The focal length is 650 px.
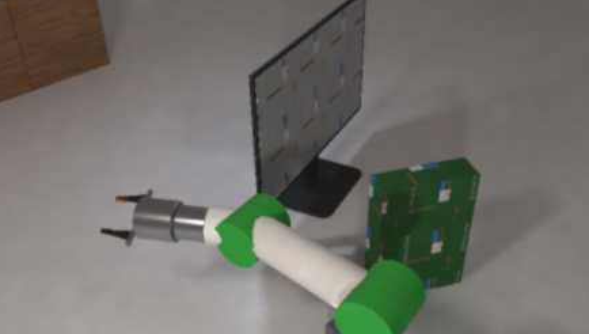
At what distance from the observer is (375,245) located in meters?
1.212

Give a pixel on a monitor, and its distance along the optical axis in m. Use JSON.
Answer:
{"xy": [308, 112], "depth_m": 1.448}

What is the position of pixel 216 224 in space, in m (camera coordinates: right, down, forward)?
(-0.121, 0.090, 1.031)

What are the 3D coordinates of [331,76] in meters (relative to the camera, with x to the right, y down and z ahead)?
(0.087, -0.207, 1.516)

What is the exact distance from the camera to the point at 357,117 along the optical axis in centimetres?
189.3

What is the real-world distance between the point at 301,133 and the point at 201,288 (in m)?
0.395

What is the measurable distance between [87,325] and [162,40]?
1323 millimetres

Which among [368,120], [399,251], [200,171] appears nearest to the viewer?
[399,251]

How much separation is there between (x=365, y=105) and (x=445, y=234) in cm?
79.5

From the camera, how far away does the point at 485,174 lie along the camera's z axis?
164.4 centimetres

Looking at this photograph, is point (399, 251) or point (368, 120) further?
point (368, 120)

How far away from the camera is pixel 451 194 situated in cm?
117.3

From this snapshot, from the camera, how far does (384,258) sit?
1.213m

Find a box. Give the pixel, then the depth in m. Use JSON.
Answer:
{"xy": [422, 219], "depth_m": 1.186}

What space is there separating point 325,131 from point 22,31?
0.967 metres

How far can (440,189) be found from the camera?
115.8 centimetres

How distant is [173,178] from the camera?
1652 millimetres

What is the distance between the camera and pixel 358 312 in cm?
78.0
